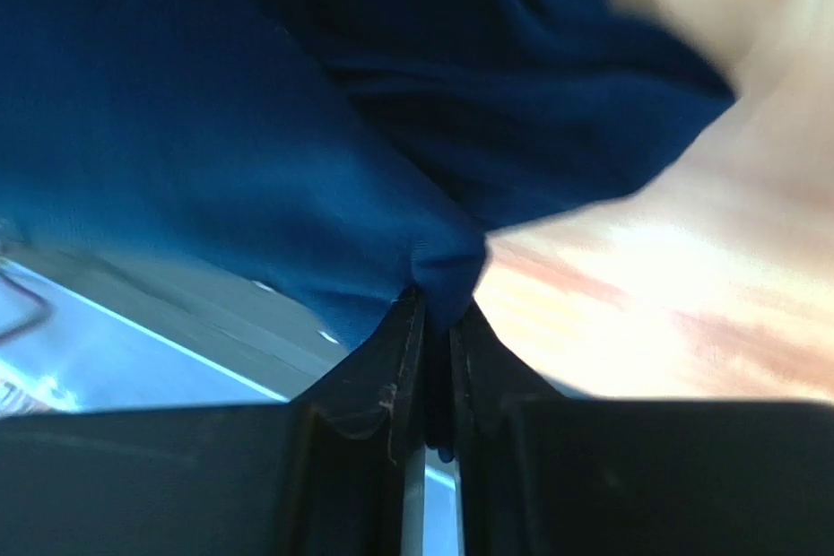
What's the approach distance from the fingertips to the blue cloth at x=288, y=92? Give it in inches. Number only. 1.6
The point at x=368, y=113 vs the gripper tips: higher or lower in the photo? higher
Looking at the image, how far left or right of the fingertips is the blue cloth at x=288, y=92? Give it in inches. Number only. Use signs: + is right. -1.6
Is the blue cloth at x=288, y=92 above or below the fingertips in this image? above
